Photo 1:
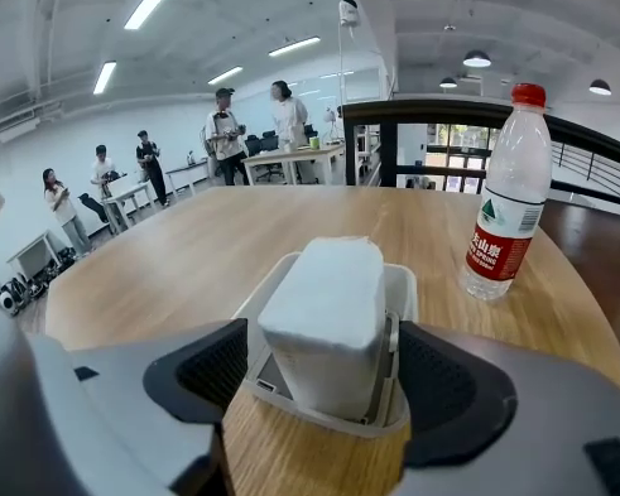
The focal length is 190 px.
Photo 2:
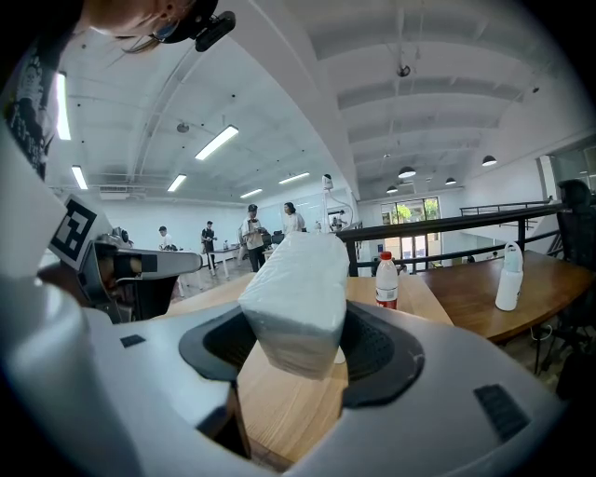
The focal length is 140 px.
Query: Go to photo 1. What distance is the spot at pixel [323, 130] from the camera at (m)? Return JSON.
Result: {"answer_m": 4.58}
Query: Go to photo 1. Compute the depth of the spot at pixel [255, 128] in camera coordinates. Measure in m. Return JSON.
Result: {"answer_m": 5.22}
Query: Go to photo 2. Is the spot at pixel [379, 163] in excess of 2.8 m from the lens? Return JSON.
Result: {"answer": true}
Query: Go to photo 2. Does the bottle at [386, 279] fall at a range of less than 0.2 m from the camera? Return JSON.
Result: {"answer": false}
